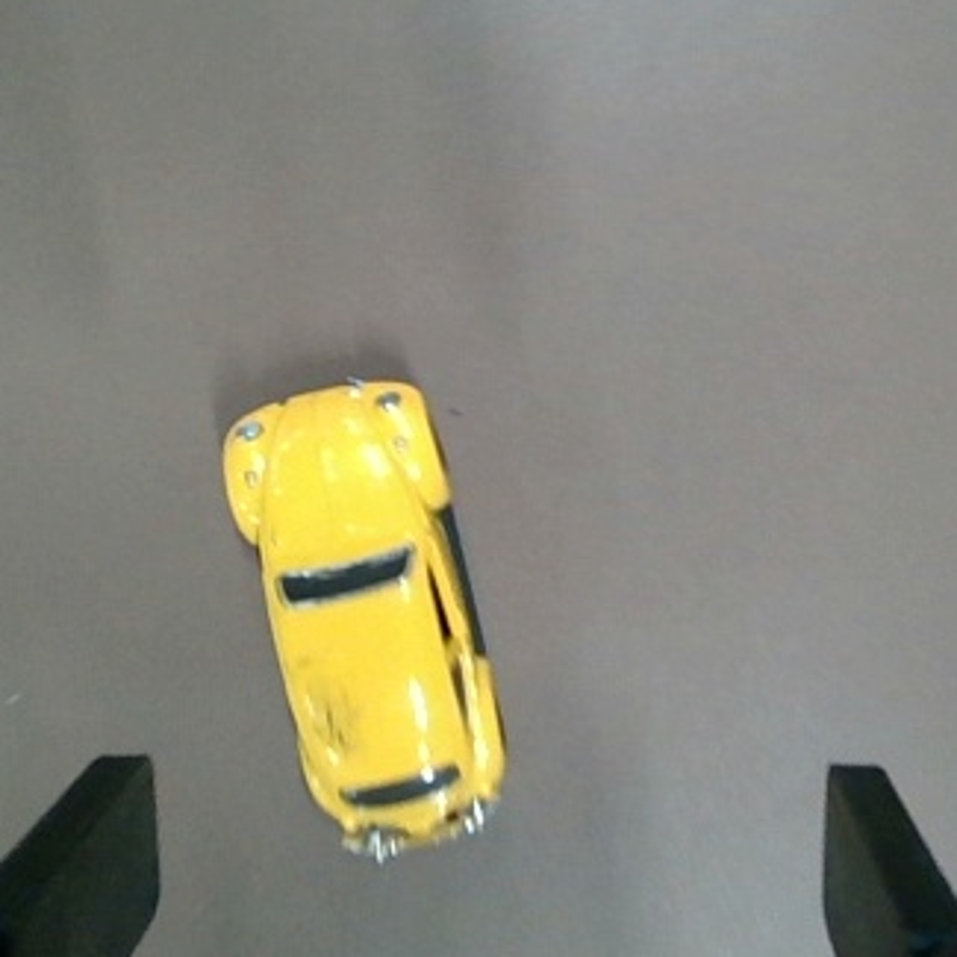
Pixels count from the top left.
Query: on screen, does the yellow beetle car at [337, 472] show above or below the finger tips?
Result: above
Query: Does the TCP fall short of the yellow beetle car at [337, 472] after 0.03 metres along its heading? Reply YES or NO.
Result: YES
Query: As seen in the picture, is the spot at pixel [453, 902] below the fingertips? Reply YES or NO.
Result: YES
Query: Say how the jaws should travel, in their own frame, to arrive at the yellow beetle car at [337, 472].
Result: 39 millimetres left, 30 millimetres up, 81 millimetres forward
